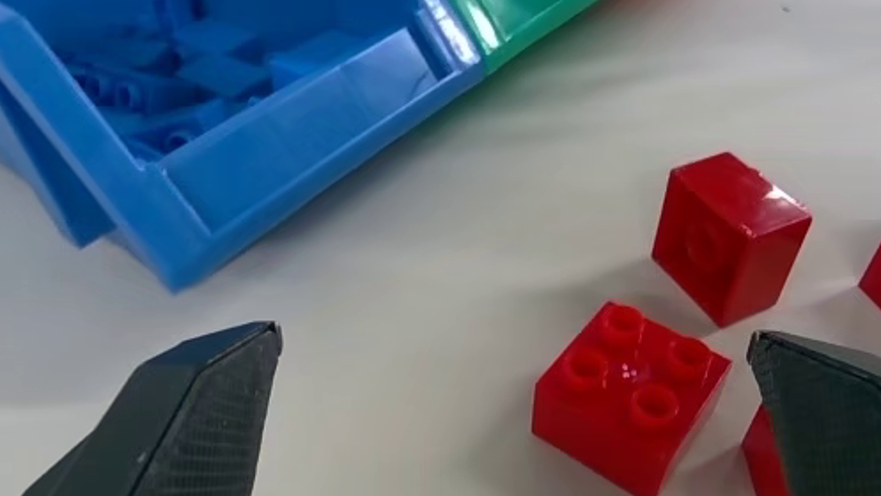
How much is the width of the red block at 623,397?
around 3.1 cm
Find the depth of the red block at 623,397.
around 14.6 cm
